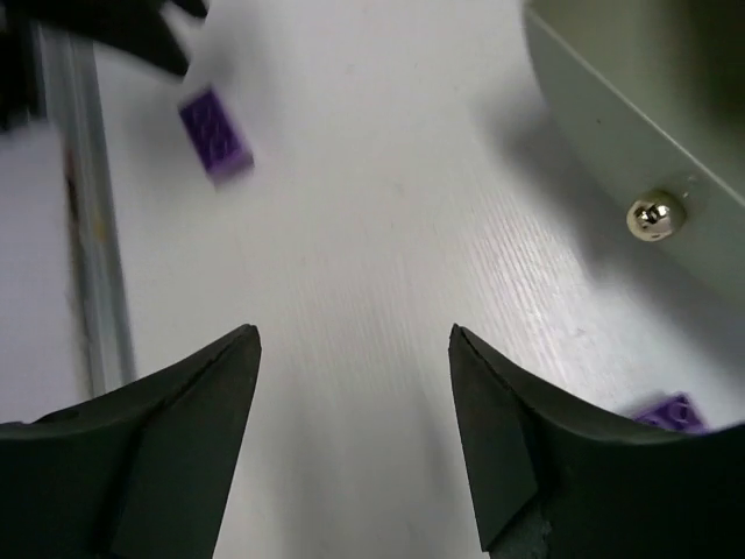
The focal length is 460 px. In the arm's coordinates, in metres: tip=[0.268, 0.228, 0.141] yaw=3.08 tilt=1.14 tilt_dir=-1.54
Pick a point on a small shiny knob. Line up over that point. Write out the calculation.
Small shiny knob: pixel (655, 216)
Spot straight below the gripper: (402, 366)
Gap right in the image ≈ 0.120 m
Gap up in the image ≈ 0.057 m
Image right, in the arm's axes = (cos(yaw), sin(yaw)) = (cos(3.08), sin(3.08)) = (-0.998, 0.062)
Image up, in the arm's axes = (-sin(yaw), cos(yaw)) = (-0.062, -0.998)
Move = gap right × image right + gap up × image up = 0.120 × (-0.998, 0.062) + 0.057 × (-0.062, -0.998) = (-0.123, -0.049) m
New position = tip + move = (0.268, 0.228) + (-0.123, -0.049) = (0.145, 0.179) m
Length of the move = √((-0.123)² + (-0.049)²) = 0.132 m
Already lined up (within 0.02 m)? 0.132 ≥ 0.02, so no
